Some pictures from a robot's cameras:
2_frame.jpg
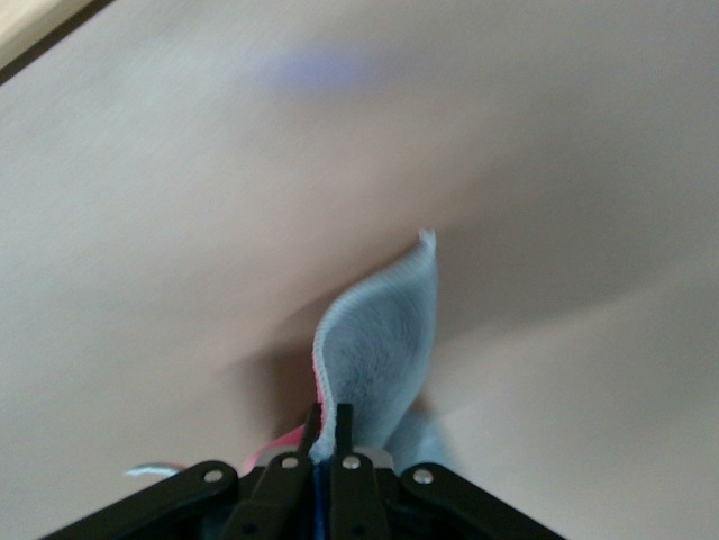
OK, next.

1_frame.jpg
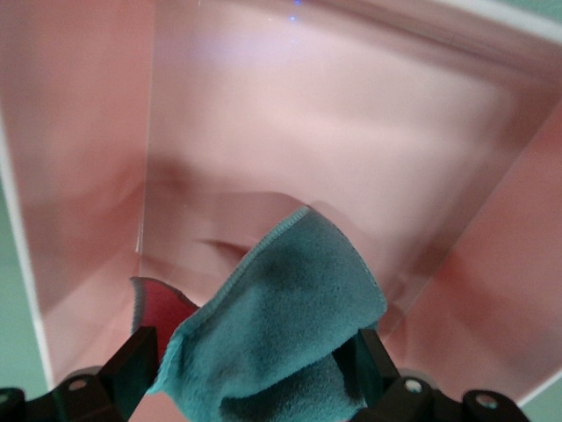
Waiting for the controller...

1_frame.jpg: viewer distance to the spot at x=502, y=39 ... 0.158 meters
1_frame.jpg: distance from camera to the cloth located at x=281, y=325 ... 0.155 meters
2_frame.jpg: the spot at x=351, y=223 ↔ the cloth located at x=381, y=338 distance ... 0.048 meters
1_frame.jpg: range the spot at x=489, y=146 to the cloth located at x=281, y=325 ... 0.158 meters
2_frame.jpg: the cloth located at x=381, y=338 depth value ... 0.178 meters
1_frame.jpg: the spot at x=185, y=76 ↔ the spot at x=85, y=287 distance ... 0.129 meters
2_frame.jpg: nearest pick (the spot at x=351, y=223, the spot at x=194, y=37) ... the spot at x=194, y=37
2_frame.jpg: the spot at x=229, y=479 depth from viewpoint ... 0.109 meters
